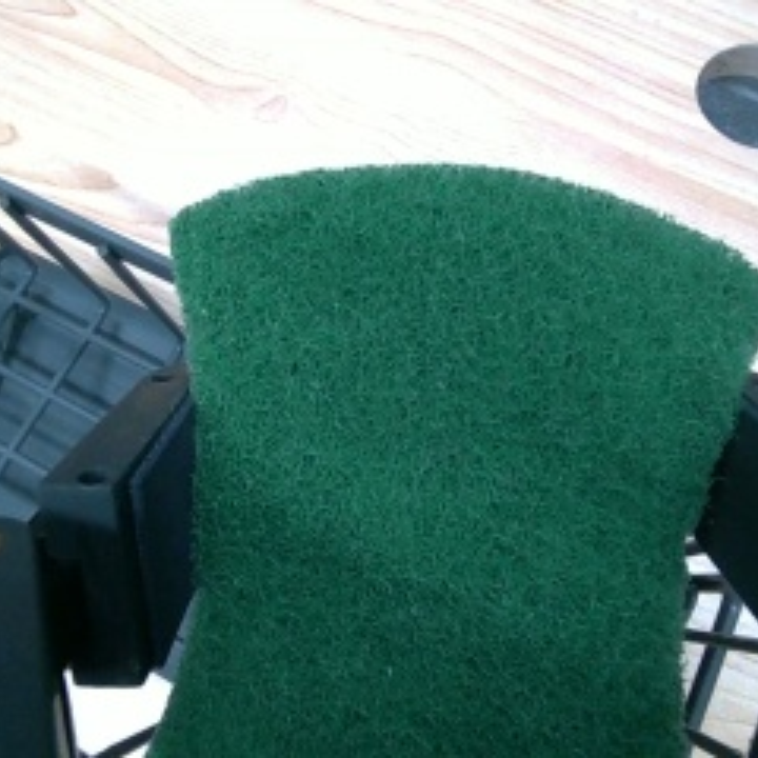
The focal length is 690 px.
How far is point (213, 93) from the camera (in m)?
0.280
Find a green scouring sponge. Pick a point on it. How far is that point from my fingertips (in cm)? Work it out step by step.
Where the fingertips would meet: pixel (451, 418), depth ≈ 11.2 cm
Green scouring sponge: pixel (475, 339), depth ≈ 7.3 cm
Ahead = object depth - fingertip depth = 7.3 - 11.2 = -3.9 cm
Right of the fingertips ≈ -0.1 cm
Down from the fingertips ≈ -1.1 cm
Straight-line distance = √(ahead² + right² + down²) = √((-3.9)² + (-0.1)² + (-1.1)²) = 4.1 cm
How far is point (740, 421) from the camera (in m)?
0.082
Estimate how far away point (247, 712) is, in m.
0.075
